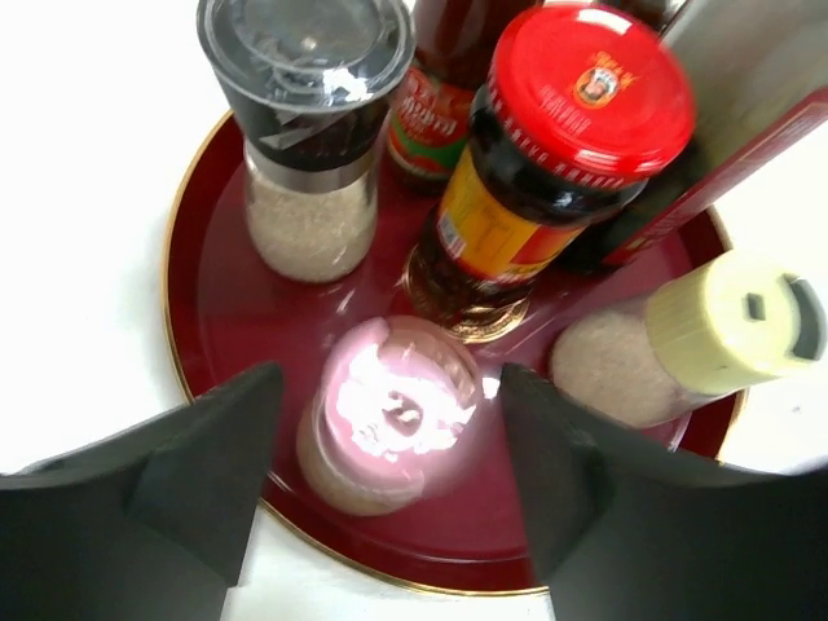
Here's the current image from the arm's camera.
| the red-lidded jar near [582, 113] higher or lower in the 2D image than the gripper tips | Higher. |
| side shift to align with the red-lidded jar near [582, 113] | Right: 5.7 centimeters. |
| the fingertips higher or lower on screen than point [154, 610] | Higher. |
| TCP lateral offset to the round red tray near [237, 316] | Left: 7.7 centimeters. |
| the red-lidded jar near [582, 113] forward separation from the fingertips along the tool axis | 5.8 centimeters. |
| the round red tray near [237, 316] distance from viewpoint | 24.7 centimeters. |
